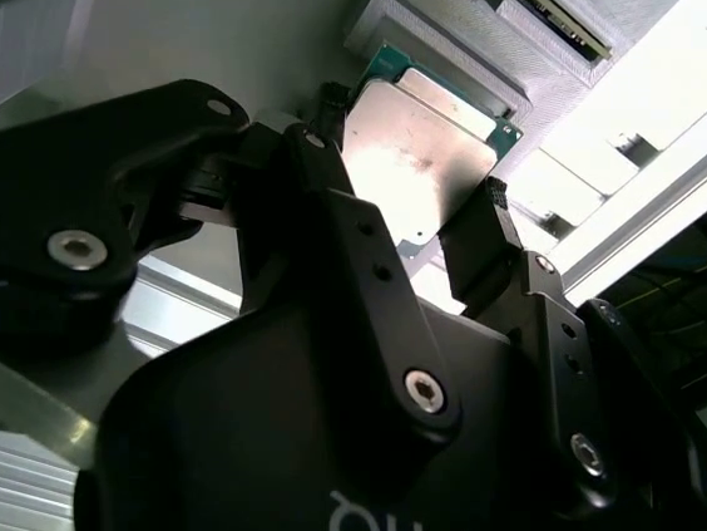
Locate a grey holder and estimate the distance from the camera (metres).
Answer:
(439, 44), 0.142 metres

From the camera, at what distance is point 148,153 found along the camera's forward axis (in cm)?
8.7

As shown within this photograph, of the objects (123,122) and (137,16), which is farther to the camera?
(137,16)

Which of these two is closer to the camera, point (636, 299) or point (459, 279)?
point (459, 279)

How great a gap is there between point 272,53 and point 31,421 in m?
0.126

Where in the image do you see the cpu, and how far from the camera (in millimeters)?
(429, 156), 144 millimeters

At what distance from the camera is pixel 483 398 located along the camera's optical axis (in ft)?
0.277

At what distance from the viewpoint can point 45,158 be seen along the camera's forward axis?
74mm

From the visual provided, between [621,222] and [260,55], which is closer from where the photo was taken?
[260,55]

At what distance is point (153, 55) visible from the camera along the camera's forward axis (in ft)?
0.512

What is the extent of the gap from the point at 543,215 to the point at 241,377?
0.163 meters

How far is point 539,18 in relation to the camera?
0.122 meters

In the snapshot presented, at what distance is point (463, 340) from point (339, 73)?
10.1cm

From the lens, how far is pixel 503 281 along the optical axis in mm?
131

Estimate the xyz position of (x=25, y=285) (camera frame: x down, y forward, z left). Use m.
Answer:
(0.002, 0.058, 0.038)

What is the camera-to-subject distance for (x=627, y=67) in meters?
0.160

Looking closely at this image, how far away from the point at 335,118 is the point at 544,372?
0.081 metres

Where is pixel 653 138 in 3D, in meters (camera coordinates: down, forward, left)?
(-0.046, 0.174, -0.108)

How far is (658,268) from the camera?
1183 millimetres
